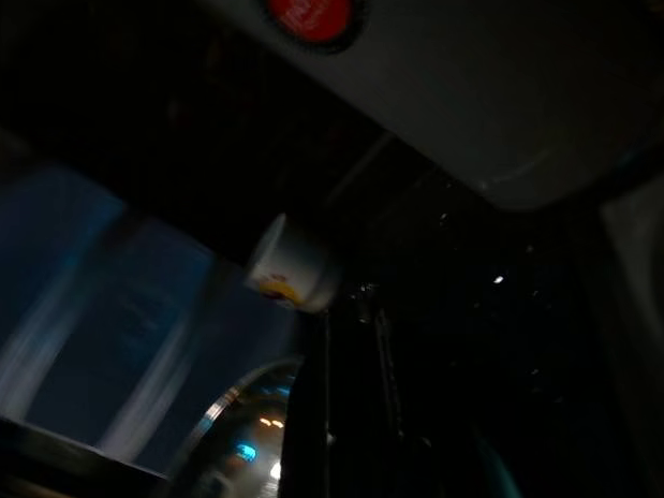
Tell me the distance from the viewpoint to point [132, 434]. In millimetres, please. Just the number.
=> 413
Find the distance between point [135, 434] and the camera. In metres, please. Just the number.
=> 0.413
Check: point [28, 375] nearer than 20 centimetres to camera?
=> no
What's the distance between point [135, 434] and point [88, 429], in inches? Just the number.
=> 1.8
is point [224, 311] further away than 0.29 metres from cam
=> yes
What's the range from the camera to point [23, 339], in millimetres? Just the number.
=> 383
